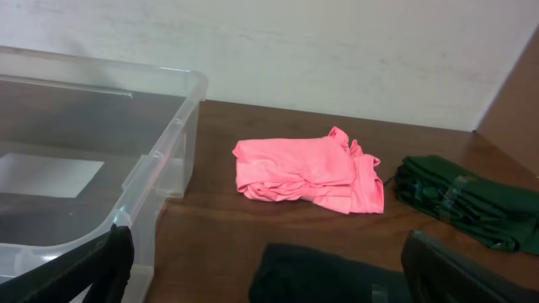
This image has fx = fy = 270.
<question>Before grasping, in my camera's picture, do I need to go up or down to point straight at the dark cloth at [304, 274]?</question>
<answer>Down.</answer>
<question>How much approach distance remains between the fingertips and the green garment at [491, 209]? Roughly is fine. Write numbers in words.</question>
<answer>Twenty centimetres.</answer>
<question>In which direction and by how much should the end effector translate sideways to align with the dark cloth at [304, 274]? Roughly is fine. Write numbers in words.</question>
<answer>Right: three centimetres.</answer>
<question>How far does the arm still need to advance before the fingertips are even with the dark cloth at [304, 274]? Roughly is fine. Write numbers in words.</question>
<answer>Eleven centimetres.</answer>
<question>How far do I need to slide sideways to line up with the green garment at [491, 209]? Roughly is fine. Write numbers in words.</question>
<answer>Right: twenty-seven centimetres.</answer>
